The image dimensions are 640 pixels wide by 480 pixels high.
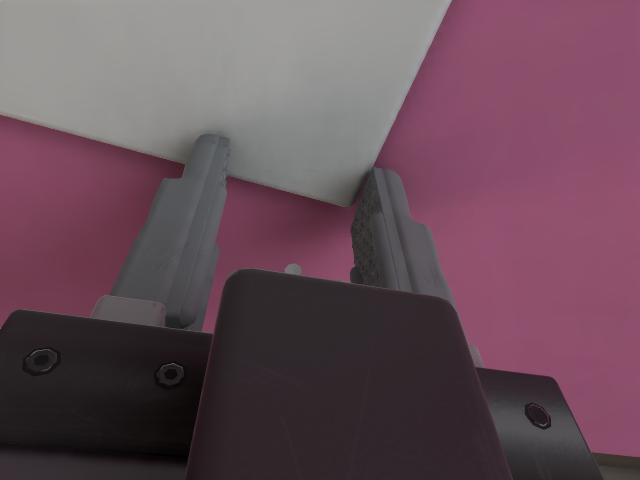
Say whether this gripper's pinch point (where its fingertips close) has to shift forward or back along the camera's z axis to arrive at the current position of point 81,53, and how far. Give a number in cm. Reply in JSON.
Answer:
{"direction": "back", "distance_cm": 3.1}

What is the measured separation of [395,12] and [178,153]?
8.0cm

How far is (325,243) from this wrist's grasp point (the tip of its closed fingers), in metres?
0.036

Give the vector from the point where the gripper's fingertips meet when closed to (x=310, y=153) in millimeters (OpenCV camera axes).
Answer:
(6, -10, -9)

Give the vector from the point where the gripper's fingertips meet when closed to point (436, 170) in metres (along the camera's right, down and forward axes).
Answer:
(0.051, -0.006, 0.005)

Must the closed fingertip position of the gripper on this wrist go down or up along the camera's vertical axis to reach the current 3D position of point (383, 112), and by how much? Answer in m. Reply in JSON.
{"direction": "up", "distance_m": 0.021}

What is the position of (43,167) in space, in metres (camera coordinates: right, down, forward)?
(-0.099, -0.026, 0.159)

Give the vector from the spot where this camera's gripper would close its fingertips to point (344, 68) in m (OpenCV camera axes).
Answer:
(0.016, -0.031, -0.027)

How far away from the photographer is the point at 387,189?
5.58 inches

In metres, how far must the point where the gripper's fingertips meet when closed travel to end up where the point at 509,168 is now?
0.078

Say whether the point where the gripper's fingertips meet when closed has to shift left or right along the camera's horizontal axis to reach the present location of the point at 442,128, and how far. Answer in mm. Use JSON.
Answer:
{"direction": "right", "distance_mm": 51}

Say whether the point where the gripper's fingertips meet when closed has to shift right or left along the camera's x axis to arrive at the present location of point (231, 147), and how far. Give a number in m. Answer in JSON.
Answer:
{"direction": "left", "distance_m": 0.020}

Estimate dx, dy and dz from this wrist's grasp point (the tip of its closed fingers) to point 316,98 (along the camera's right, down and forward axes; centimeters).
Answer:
(0.8, -2.4, -2.1)

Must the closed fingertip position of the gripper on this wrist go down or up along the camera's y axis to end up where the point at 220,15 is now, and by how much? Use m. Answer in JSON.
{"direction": "up", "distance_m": 0.042}

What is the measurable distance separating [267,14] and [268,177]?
52mm

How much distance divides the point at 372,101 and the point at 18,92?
10.7 centimetres

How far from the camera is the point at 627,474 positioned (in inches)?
81.81

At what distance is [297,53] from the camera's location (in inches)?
5.01

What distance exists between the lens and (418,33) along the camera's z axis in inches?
4.89

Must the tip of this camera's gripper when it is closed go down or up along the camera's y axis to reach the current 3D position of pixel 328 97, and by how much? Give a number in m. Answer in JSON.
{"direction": "up", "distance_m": 0.025}
